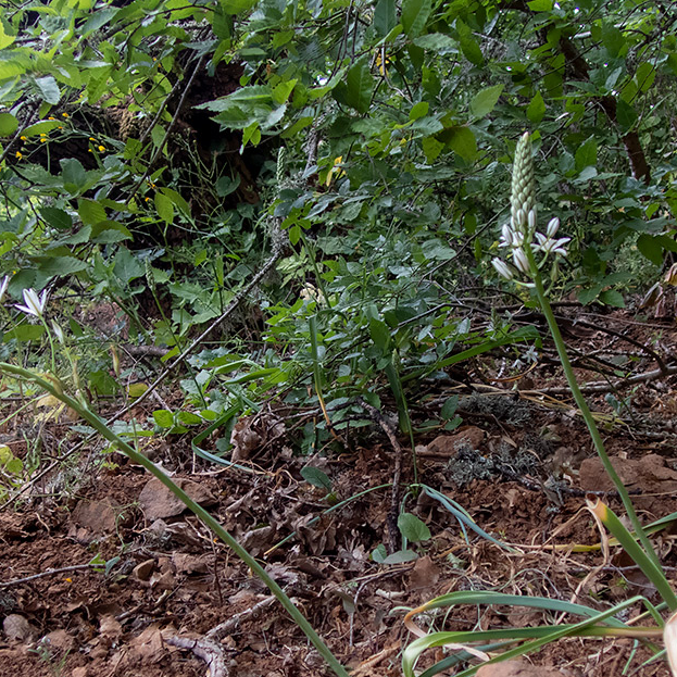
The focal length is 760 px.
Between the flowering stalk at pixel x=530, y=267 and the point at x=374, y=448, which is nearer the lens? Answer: The flowering stalk at pixel x=530, y=267
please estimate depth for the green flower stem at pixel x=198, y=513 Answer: 51.5 centimetres
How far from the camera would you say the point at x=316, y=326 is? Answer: 101.3 centimetres
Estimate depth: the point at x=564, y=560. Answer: 78.7 centimetres
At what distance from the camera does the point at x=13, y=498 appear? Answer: 103.4 centimetres
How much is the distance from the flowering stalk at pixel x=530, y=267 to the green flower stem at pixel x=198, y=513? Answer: 27.3 centimetres
